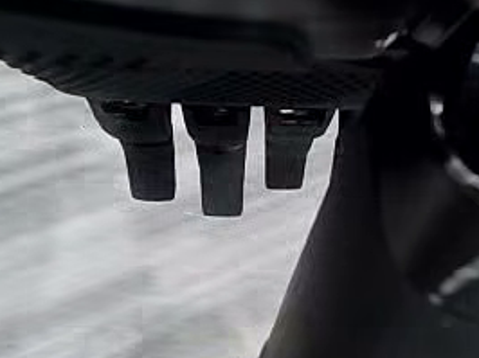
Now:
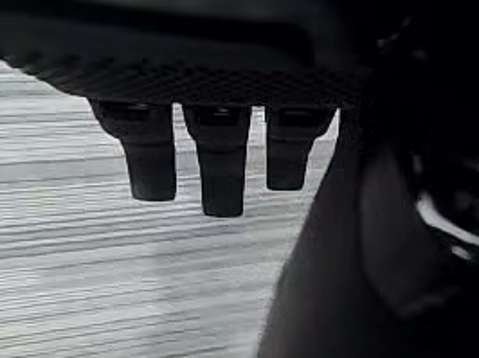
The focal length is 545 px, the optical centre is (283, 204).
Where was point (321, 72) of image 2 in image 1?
on the gripper
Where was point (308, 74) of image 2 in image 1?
on the gripper
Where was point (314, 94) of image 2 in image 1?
on the gripper
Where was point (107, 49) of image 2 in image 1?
on the gripper
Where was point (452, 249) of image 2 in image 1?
on the gripper
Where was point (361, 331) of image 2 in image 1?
on the gripper
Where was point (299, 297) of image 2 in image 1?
on the gripper
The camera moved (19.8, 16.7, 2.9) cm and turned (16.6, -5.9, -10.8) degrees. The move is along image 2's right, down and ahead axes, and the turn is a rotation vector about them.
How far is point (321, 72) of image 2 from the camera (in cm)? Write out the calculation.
Match in image 1: it moves with the camera, so can't triangulate
Estimated depth ≈ 7.1 cm
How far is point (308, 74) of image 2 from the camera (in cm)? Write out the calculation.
Match in image 1: it moves with the camera, so can't triangulate
Estimated depth ≈ 7.2 cm
